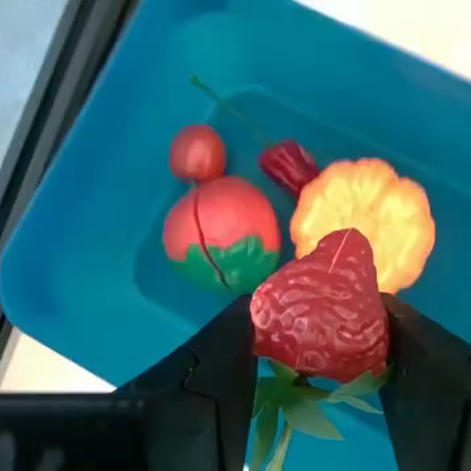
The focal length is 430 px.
<question>Test: the red strawberry width greater than 13 mm? Answer yes or no.</question>
<answer>yes</answer>
<question>how far away is the red tomato from the camera in this shot
Use mm. Roughly is fine.</question>
<answer>145 mm</answer>
<question>Check which of the tub and the red strawberry is farther from the camera.</question>
<answer>the tub</answer>
